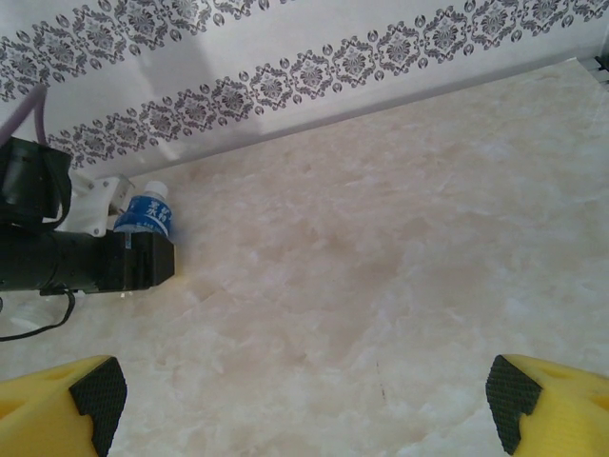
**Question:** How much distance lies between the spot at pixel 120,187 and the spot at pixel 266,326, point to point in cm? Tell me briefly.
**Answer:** I'd say 22.4 cm.

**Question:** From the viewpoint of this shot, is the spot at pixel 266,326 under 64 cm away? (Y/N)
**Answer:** Y

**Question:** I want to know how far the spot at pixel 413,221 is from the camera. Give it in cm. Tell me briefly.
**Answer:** It's about 40.6 cm away.

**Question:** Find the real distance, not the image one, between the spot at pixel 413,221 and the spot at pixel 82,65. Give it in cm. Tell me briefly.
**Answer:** Somewhere around 47.2 cm.

